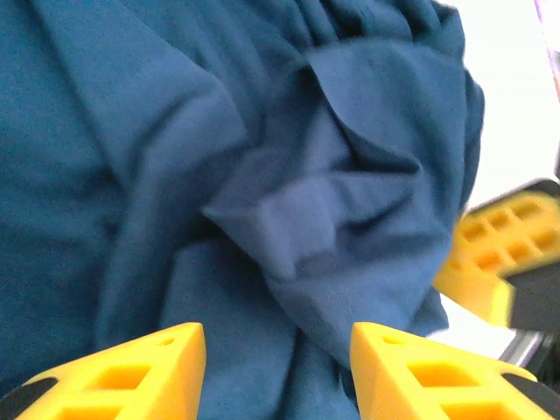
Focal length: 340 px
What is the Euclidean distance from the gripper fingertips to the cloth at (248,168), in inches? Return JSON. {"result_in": 3.4}
